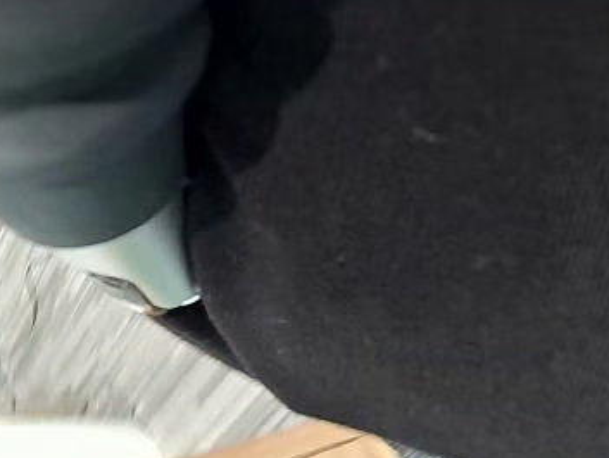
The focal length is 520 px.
What's the camera depth reading for the spot at (326, 362), in inches? Just the number.
3.5
Need depth of the spot at (249, 311) from the camera. (Unit: inches) Just the number.
3.5
From this vantage point, how far off is the spot at (200, 248), in inches? Just the number.
3.5
distance camera the spot at (414, 146)
(Unit: inches) Just the number.
2.9
what is distance between the spot at (200, 248) and the spot at (326, 362)
(Unit: inches) Just the number.
1.1
